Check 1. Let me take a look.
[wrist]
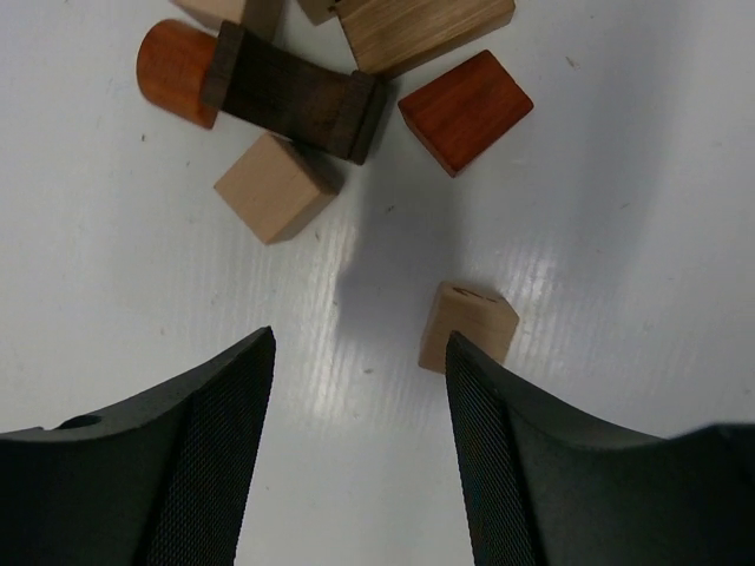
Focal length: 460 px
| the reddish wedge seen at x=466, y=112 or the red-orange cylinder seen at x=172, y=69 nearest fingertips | The reddish wedge. |
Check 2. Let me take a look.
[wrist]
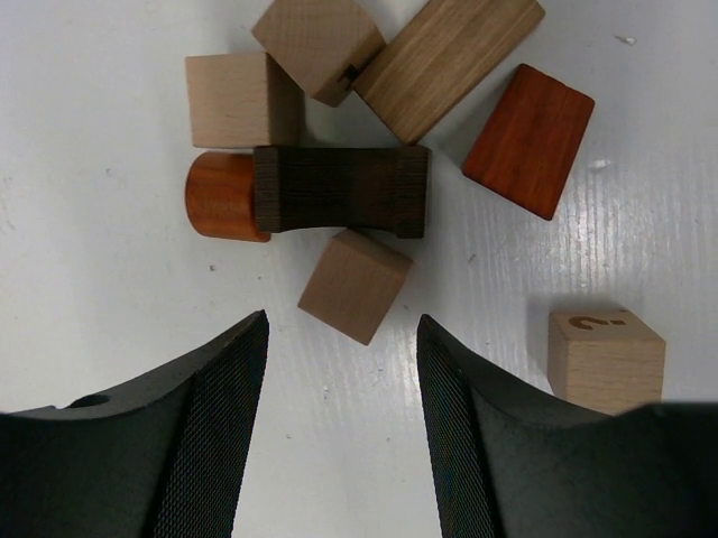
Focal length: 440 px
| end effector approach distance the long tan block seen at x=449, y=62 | 6.4 cm. |
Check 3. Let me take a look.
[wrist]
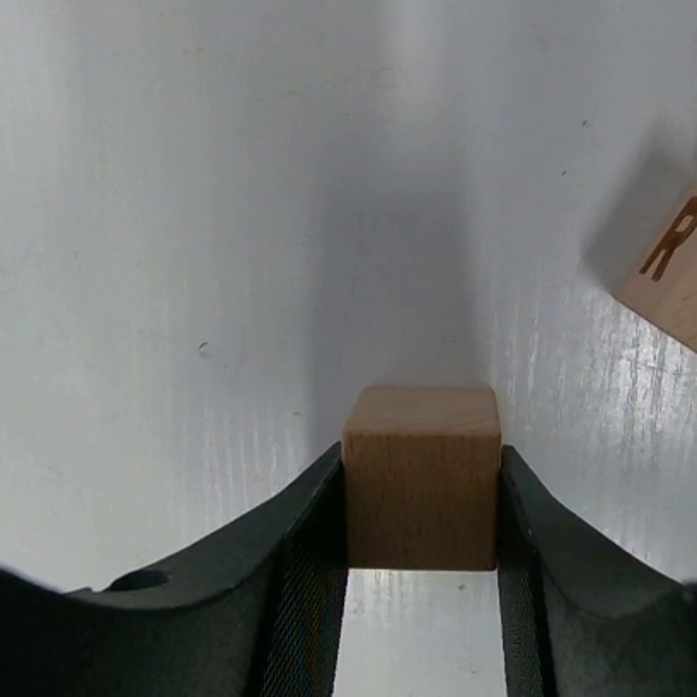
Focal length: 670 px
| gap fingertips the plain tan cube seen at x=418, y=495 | 1.9 cm. |
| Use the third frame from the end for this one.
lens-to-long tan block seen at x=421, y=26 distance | 16.6 cm. |
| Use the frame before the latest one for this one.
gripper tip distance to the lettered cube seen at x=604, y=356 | 8.8 cm. |
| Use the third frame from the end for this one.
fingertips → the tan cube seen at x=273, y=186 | 6.5 cm. |
